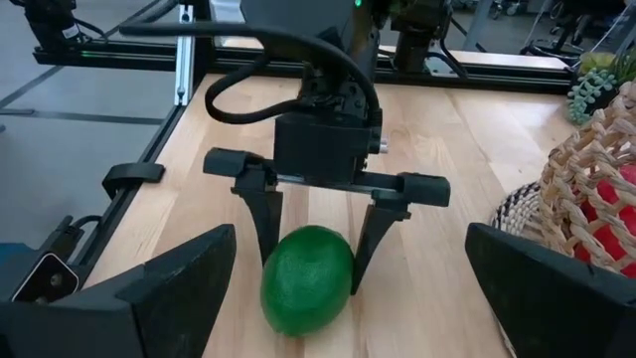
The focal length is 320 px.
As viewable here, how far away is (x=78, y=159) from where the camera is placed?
1.561m

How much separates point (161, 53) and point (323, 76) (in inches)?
18.54

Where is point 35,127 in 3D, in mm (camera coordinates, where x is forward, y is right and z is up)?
(1725, -1542, 288)

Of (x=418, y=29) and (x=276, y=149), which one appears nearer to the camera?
(x=276, y=149)

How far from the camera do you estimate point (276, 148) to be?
19.6 cm

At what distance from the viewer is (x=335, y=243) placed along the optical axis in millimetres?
243

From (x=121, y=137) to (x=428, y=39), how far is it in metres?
1.713

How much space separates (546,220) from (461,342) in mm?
116

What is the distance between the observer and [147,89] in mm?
2077

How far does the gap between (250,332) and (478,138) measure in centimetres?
39.5

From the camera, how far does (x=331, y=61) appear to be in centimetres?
19.3

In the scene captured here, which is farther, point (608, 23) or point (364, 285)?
point (608, 23)

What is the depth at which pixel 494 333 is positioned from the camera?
0.836 feet

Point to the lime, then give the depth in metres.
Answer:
(307,278), 0.223 metres

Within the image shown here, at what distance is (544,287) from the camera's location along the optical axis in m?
0.074

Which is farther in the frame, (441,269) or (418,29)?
(418,29)

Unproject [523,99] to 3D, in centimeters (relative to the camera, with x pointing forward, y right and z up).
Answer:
(55.5, 35.4, 14.1)

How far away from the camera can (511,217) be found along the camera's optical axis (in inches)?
13.37
